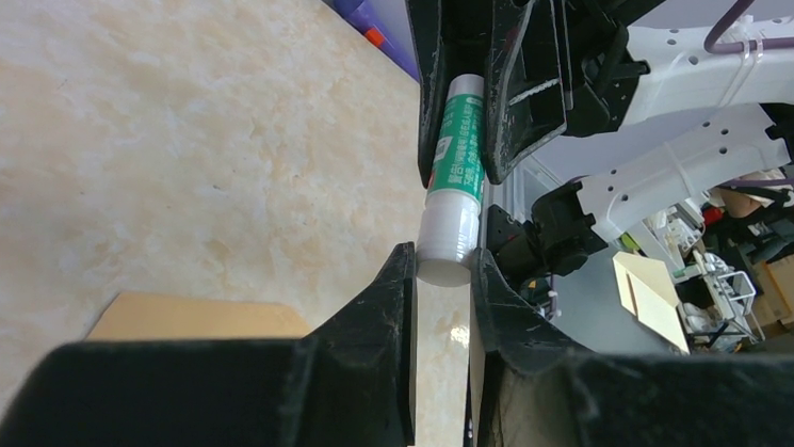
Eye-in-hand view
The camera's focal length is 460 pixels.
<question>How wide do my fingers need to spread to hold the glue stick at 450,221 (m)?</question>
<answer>Approx. 0.018 m</answer>
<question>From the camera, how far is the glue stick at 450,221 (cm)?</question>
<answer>Approx. 14.4 cm</answer>
